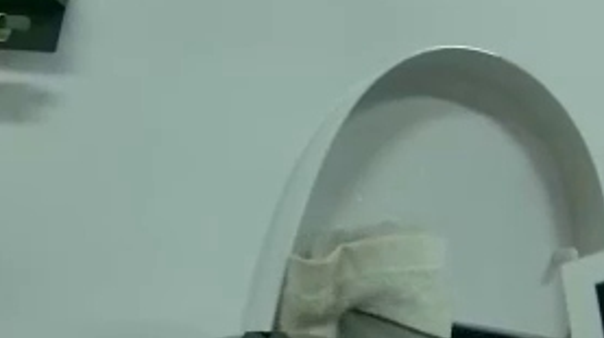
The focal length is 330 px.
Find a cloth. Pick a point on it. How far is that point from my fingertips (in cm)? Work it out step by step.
Where the fingertips would meet: pixel (279, 330), depth ~ 11.0 cm
Cloth: pixel (384, 271), depth ~ 15.1 cm
Ahead = object depth - fingertip depth = 15.1 - 11.0 = 4.1 cm
Right of the fingertips ~ 5.4 cm
Down from the fingertips ~ -0.9 cm
Total distance = sqrt(ahead**2 + right**2 + down**2) = sqrt(4.1**2 + 5.4**2 + (-0.9)**2) = 6.8 cm
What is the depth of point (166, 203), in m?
0.50
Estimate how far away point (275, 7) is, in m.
0.50
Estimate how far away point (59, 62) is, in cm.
46.7
